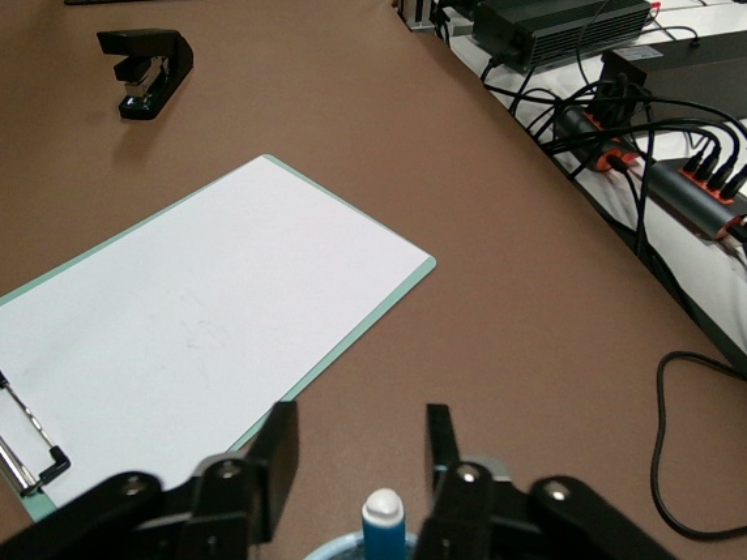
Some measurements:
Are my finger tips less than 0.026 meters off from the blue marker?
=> no
